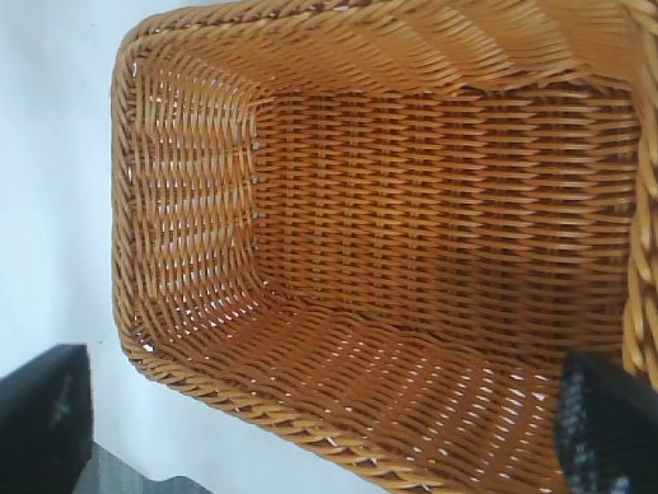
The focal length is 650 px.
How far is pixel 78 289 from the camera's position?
52.4cm

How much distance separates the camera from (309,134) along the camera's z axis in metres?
0.35

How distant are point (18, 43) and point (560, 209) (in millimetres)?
482

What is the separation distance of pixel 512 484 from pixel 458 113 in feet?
0.52

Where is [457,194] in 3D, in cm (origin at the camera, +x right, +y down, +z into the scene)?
(6.0, -2.5, 30.2)

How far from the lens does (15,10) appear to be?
0.55 meters

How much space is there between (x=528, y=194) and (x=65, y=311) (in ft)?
1.33

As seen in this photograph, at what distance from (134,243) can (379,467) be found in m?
0.18

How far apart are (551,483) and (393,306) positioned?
0.12 m

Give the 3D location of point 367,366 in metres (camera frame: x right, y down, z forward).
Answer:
(0.018, 0.056, 0.311)

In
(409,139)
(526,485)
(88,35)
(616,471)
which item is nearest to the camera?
(616,471)

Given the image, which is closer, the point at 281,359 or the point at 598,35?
the point at 598,35

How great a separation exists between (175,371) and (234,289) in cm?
7.0

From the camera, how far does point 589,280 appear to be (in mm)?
267

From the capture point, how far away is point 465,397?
0.28 metres

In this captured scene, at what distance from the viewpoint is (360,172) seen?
0.34 m

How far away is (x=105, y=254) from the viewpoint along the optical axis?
0.49 metres

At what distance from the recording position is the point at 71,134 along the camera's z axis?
0.51 m

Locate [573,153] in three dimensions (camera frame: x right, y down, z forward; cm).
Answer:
(10.0, -3.8, 26.7)

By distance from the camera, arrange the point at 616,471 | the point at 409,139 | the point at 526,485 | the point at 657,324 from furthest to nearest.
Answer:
the point at 409,139 → the point at 526,485 → the point at 657,324 → the point at 616,471

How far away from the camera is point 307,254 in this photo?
363 mm

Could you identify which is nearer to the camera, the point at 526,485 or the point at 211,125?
the point at 526,485

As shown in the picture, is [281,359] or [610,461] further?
[281,359]
